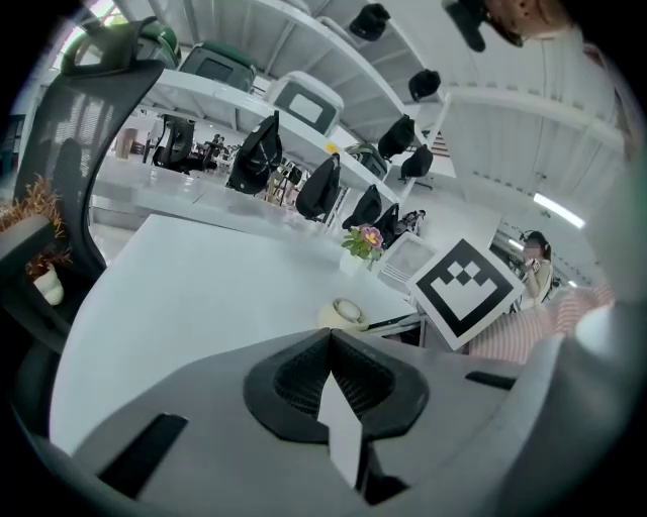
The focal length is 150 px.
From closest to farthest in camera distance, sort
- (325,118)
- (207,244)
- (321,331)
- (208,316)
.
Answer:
(321,331) → (208,316) → (207,244) → (325,118)

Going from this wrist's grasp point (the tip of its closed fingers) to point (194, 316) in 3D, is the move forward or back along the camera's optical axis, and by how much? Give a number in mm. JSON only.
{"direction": "forward", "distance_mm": 20}

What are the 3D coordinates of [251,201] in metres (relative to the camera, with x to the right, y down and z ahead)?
(-0.442, -0.325, 0.815)

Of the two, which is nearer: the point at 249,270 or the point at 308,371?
the point at 308,371

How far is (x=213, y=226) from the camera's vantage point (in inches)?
12.64

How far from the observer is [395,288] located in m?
1.178

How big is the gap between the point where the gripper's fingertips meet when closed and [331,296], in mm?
193

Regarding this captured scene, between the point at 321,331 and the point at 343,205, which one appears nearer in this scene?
the point at 321,331

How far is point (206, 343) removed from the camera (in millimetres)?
114

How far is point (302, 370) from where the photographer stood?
0.073 m

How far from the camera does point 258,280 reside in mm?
243

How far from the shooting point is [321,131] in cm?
51.9

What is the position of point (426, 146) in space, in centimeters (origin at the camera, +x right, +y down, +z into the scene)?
(59.3, -65.6, 69.7)

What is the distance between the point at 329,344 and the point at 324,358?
11 millimetres

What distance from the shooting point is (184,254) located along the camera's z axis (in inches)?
7.73

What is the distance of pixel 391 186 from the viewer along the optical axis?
397.8 centimetres

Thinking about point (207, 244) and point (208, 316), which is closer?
point (208, 316)

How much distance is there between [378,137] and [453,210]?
12.282 ft

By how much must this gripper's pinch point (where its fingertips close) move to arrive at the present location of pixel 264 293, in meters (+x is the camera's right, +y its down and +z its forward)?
(-0.104, 0.004, 0.113)

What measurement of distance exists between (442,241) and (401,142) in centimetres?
397.4

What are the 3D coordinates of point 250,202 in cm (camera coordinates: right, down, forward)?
(-43.3, -30.9, 78.9)

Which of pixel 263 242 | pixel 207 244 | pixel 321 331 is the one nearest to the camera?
pixel 321 331

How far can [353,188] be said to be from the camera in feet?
3.931

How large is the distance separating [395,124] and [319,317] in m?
0.849

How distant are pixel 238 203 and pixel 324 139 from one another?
1.600 ft

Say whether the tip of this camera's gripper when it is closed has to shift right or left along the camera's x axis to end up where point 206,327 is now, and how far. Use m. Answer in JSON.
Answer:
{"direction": "left", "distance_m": 0.134}

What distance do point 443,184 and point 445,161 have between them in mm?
695
